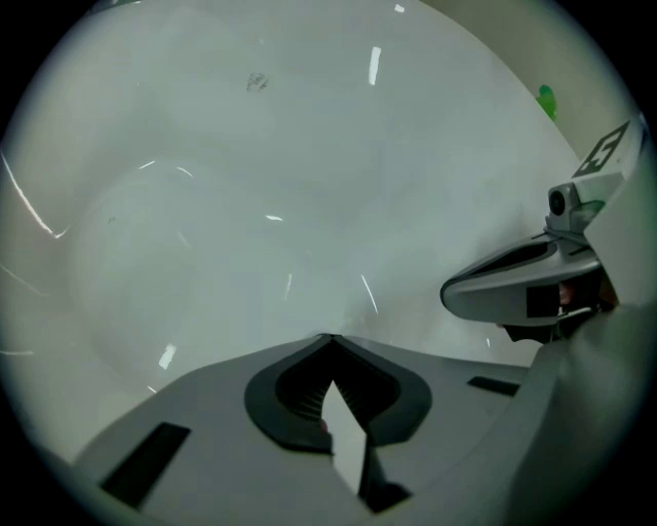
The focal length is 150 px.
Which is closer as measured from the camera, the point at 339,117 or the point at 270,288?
the point at 339,117

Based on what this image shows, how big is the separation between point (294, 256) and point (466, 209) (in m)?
0.269

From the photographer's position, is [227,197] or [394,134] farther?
[227,197]

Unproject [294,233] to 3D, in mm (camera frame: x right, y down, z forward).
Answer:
(-57, -45, 243)

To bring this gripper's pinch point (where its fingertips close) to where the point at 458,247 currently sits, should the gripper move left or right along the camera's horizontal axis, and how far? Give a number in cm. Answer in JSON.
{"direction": "right", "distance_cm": 18.0}

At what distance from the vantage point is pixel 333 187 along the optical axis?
224 millimetres

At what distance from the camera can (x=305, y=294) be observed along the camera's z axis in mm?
249

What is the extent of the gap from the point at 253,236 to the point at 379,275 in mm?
220

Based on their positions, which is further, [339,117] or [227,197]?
[227,197]

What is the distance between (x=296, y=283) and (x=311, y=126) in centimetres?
23.8

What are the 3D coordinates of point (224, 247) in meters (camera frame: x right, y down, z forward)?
(-0.174, -0.024, 0.227)

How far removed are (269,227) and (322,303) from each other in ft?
0.501

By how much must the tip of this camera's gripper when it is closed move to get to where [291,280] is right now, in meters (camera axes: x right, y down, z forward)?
(-0.071, -0.022, 0.137)

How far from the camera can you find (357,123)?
0.159 meters

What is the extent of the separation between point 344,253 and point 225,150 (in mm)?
290

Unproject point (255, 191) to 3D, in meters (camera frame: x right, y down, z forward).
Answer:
(-0.125, -0.118, 0.233)

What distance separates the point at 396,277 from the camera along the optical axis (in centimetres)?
24.5

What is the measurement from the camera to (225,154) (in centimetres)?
22.0

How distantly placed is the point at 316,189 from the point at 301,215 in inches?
1.87

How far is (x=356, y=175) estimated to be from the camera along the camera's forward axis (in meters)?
0.204

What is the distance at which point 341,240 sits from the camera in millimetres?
246

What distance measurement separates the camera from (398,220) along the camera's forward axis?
0.721 ft

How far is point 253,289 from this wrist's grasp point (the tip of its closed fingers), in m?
0.175

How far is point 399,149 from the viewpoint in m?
0.164
